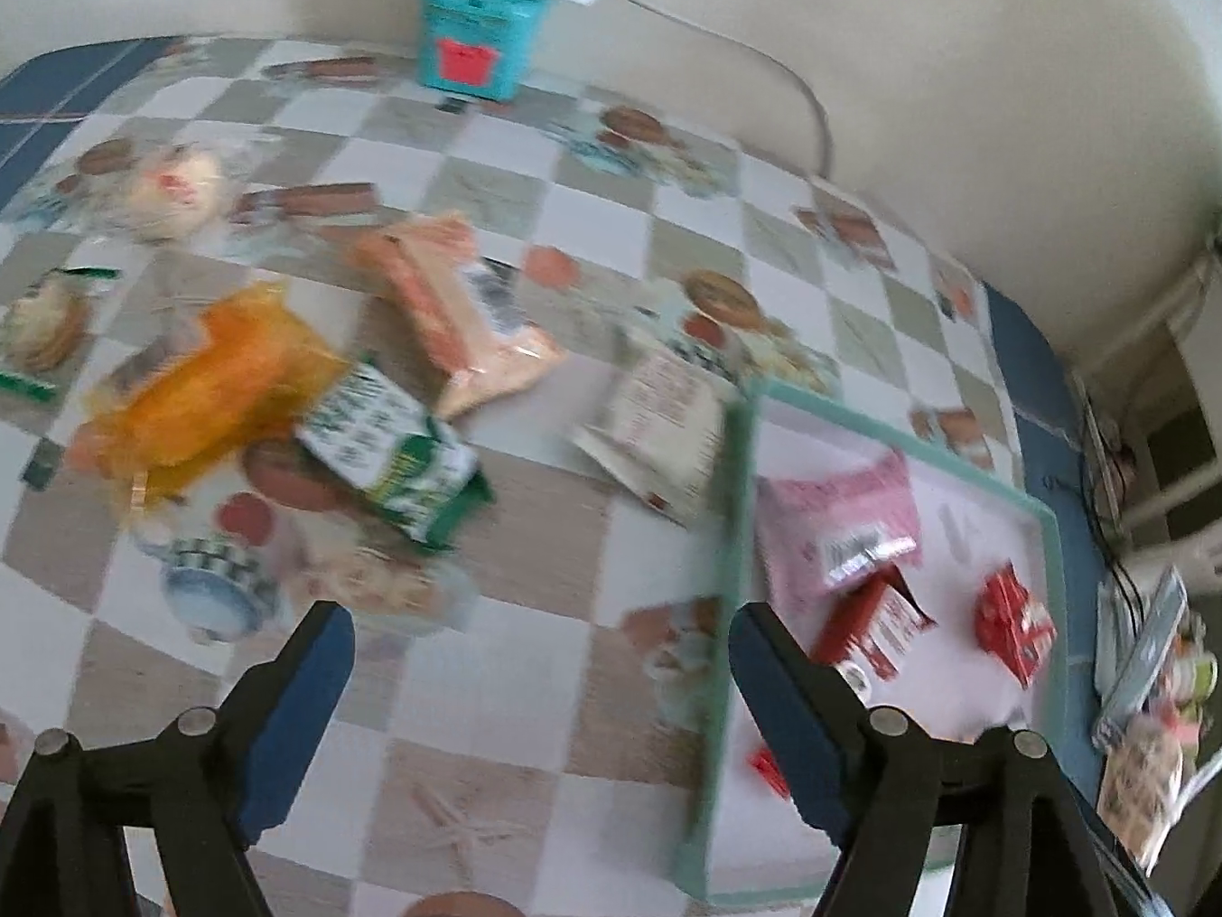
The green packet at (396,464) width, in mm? 40
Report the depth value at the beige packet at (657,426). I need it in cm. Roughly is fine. 24
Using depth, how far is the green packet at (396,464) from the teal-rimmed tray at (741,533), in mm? 140
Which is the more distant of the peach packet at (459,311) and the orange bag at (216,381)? peach packet
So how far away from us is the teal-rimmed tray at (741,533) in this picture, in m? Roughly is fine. 0.22
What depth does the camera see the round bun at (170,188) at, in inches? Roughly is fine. 8
